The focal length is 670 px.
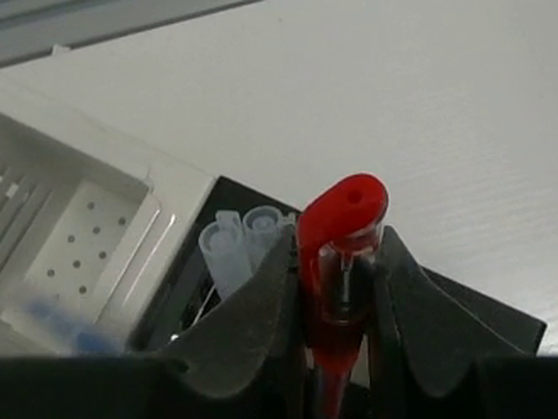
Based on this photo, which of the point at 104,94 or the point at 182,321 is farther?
the point at 104,94

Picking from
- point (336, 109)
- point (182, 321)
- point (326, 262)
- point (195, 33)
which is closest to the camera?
point (326, 262)

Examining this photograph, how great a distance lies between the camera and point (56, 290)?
0.32m

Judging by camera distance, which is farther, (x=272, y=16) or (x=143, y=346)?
(x=272, y=16)

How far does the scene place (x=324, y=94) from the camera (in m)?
0.35

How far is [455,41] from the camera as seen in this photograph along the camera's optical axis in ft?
1.13

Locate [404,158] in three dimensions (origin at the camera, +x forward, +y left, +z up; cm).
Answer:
(33.2, -6.3, 2.6)

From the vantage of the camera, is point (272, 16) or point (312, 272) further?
point (272, 16)

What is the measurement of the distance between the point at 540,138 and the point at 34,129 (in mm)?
235

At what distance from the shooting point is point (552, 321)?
0.31m

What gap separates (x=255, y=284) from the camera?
11.0 cm

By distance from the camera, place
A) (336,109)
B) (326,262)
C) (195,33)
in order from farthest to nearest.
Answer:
(195,33), (336,109), (326,262)

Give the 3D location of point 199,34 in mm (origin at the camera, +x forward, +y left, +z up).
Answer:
(366, 44, 96)

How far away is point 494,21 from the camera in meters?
0.34

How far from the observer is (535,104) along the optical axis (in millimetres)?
329

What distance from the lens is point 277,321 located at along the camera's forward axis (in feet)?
0.31

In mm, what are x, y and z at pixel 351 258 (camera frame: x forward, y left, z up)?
(113, -12, -8)

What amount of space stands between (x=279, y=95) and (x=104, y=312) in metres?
0.18

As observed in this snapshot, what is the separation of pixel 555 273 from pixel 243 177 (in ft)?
0.52

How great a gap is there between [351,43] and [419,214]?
0.328 feet

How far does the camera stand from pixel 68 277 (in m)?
0.32

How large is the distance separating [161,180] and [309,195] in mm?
134

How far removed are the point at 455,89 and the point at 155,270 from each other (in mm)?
201
